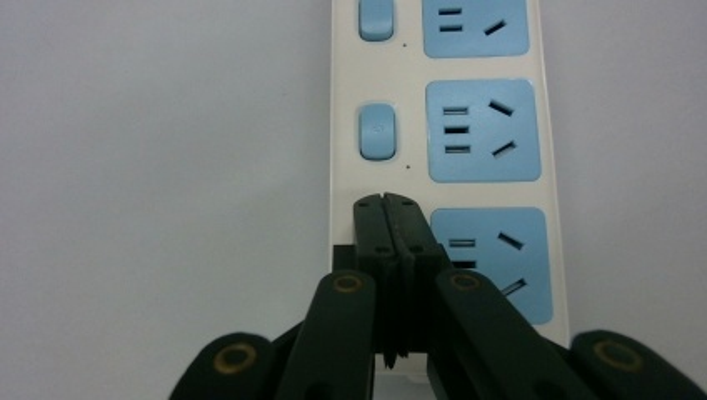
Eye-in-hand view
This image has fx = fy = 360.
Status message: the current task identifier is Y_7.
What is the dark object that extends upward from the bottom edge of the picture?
A black gripper

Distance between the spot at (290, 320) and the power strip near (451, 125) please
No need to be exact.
9 cm.

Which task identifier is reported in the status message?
Y_7

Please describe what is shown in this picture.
A black gripper is positioned over a white power strip with light blue sockets and switches, which rests on a plain pale surface.

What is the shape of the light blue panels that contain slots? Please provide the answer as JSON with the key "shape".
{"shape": "rounded square"}

